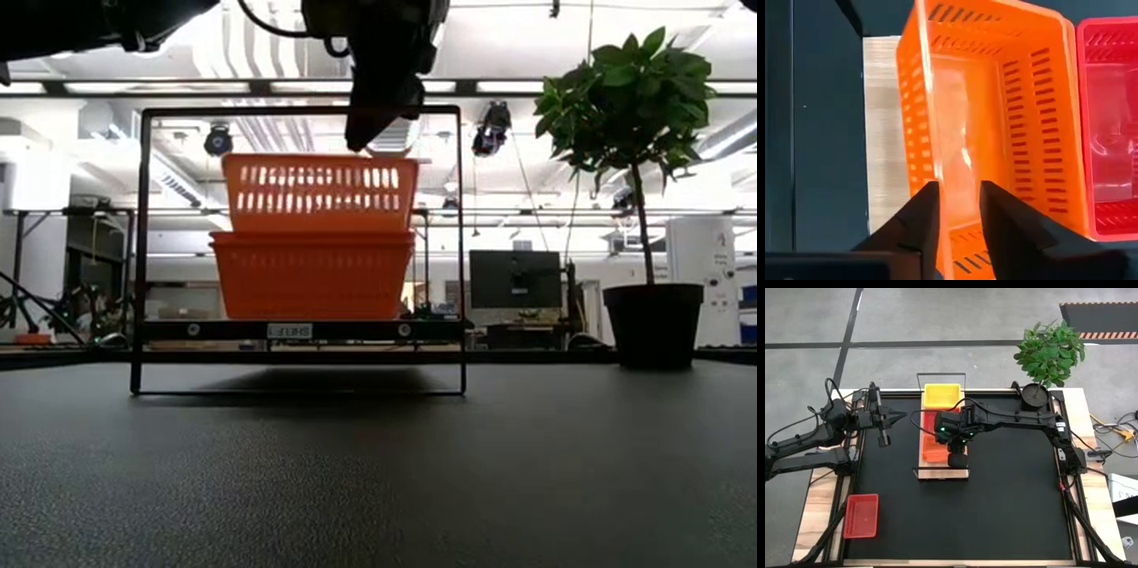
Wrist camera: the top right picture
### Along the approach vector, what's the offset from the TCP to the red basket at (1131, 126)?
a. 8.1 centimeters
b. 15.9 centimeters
b

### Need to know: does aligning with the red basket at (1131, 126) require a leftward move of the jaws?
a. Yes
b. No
b

